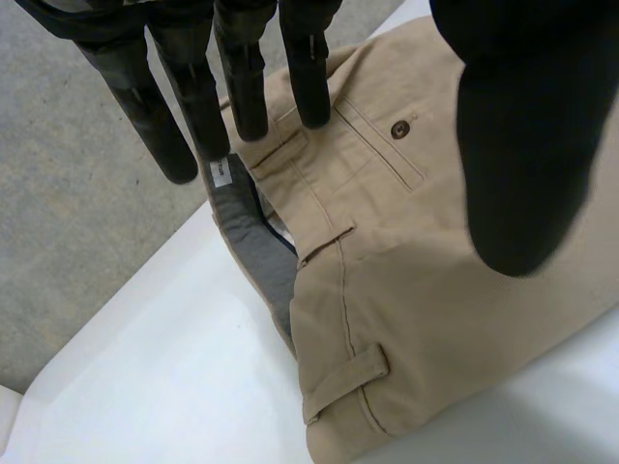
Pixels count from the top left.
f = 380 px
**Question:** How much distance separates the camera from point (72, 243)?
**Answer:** The camera is separated from point (72, 243) by 22.7 in.

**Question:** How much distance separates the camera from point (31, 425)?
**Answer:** The camera is separated from point (31, 425) by 18.8 in.

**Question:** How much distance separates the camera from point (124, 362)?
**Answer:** The camera is separated from point (124, 362) by 17.4 in.

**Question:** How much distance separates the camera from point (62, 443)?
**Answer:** The camera is separated from point (62, 443) by 15.9 in.

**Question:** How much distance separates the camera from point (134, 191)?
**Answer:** The camera is separated from point (134, 191) by 23.7 in.

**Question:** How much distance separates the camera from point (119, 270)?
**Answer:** The camera is separated from point (119, 270) by 24.2 in.

